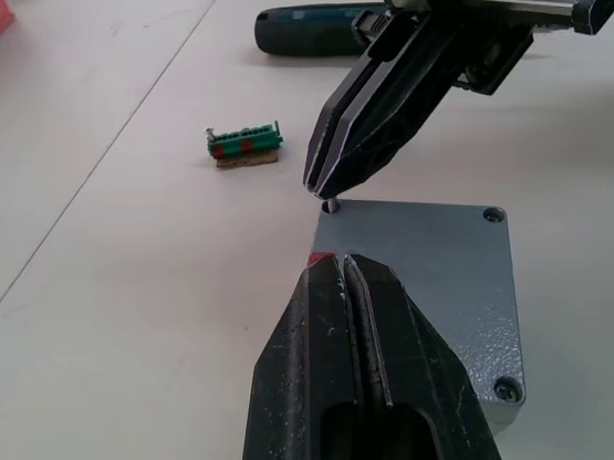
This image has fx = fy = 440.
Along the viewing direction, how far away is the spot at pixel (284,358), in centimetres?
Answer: Maybe 6.4cm.
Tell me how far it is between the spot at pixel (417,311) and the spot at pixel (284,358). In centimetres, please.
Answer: About 2.4cm, straight-line.
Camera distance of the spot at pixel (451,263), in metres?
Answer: Estimated at 0.147m.
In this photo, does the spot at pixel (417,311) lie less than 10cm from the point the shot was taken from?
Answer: Yes.
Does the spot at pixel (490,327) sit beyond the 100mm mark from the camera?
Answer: Yes.
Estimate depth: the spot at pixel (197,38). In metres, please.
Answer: About 0.414m.
